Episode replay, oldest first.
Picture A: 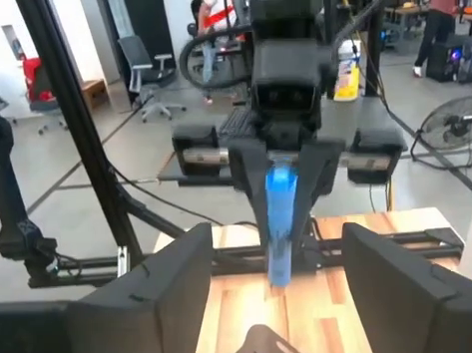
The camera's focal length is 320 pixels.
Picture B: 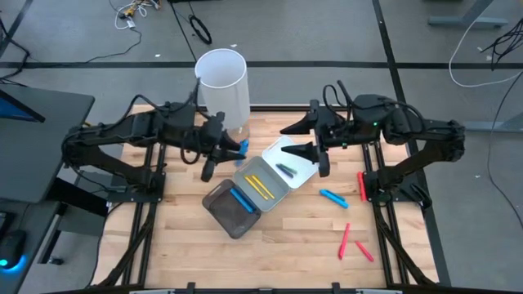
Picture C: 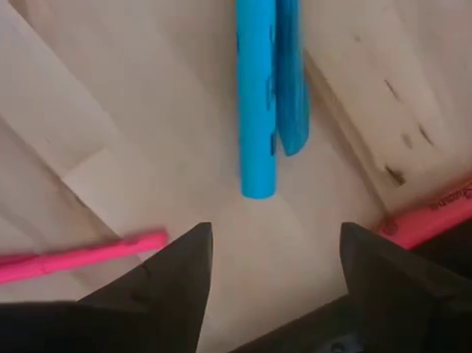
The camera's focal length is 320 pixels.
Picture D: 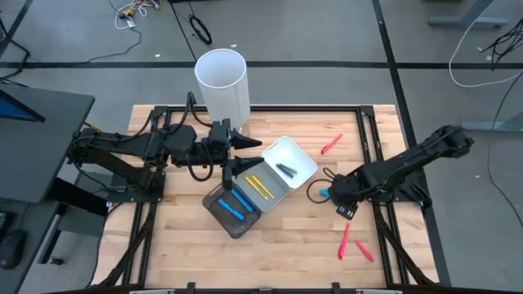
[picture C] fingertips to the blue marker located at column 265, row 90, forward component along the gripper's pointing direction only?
~5.1 cm.
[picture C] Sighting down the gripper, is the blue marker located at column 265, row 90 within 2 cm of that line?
No.
